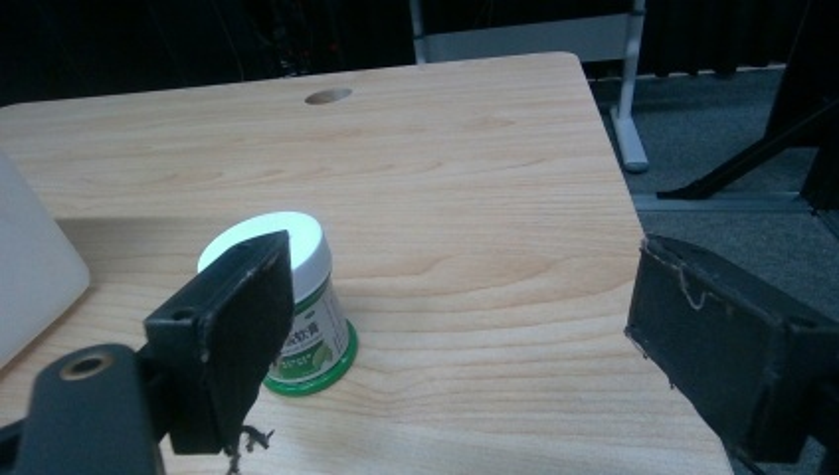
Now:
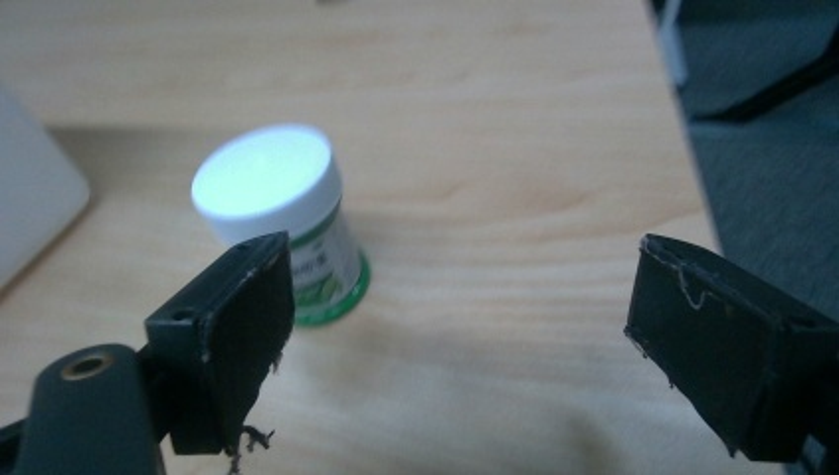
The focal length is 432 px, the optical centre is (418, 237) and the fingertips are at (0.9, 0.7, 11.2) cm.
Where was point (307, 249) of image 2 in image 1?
[300, 317]
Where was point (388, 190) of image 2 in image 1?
[373, 267]
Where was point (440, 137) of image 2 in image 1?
[419, 218]
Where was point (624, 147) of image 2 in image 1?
[583, 220]
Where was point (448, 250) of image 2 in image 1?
[429, 318]
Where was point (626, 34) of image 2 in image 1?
[580, 125]
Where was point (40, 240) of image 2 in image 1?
[39, 324]
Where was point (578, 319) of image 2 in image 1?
[552, 375]
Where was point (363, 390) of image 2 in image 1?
[352, 453]
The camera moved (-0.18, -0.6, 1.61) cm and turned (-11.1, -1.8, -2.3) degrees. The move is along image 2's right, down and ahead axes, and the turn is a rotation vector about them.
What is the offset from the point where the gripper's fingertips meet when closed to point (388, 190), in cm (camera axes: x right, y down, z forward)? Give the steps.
Same point in image 1: (373, 267)
Lens distortion: small
Corrected for the turn = (373, 267) rotated by (11.1, 1.8, 2.3) degrees = (387, 181)
Disparity in y = 181 − 190 = -9 px, too small to triangulate
Estimated depth ≈ 19.0 cm
Right of the camera = (x − centre x) × depth ÷ focal length = (388 − 418) × 19.0 ÷ 432 = -1.3 cm
Down from the camera = (y − centre y) × depth ÷ focal length = (190 − 237) × 19.0 ÷ 432 = -2.1 cm
Offset = (right, down, depth) − fingertips = (-1.3, -2.1, 19.0) − (0.9, 0.7, 11.2) = (-2.2, -2.8, 7.8) cm
If I closed now, would that point be between the fingertips? no
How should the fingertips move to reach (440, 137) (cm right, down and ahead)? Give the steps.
Same point in image 1: (419, 218)
Lens distortion: small
Corrected for the turn = (419, 218) rotated by (11.1, 1.8, 2.3) degrees = (435, 133)
Disparity in x = 435 − 440 = -5 px, too small to triangulate
Estimated depth ≈ 21.2 cm
Right of the camera = (x − centre x) × depth ÷ focal length = (440 − 418) × 21.2 ÷ 432 = 1.1 cm
Down from the camera = (y − centre y) × depth ÷ focal length = (137 − 237) × 21.2 ÷ 432 = -4.9 cm
Offset = (right, down, depth) − fingertips = (1.1, -4.9, 21.2) − (0.9, 0.7, 11.2) = (0.2, -5.6, 10.0) cm
If I closed now, would that point be between the fingertips? no
